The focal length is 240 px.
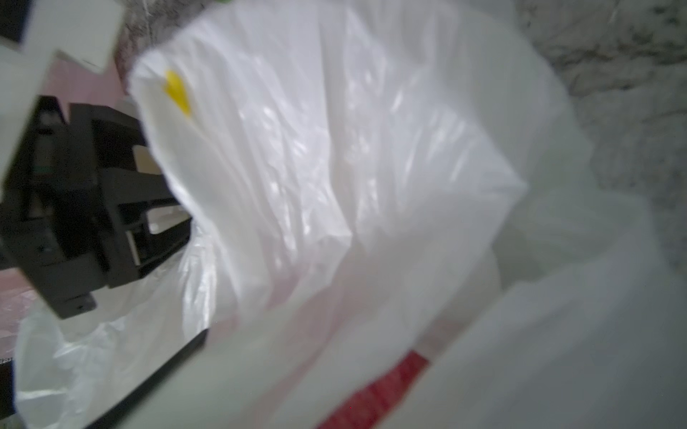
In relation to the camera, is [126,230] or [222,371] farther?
[126,230]

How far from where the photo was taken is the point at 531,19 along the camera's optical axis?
0.107 m

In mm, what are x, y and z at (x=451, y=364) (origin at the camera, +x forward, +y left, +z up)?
(86, -42, -53)

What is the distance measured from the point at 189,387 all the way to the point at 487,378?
0.308ft

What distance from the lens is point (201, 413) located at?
80mm

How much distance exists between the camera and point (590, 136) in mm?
97

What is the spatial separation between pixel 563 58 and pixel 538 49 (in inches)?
0.40

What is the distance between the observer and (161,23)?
26.7cm

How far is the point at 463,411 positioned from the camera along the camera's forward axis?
0.080 m

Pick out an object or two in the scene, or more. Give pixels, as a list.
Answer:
- round red apple (371, 398)
- crumpled white plastic bag (334, 149)

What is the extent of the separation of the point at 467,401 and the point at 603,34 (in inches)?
5.63

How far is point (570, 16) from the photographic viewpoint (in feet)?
0.335

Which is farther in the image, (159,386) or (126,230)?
(126,230)

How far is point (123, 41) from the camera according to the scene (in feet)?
1.018

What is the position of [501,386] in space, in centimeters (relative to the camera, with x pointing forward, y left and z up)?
(6.6, -4.6, -4.6)

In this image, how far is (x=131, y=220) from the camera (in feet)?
0.391

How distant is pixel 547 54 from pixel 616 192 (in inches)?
2.38
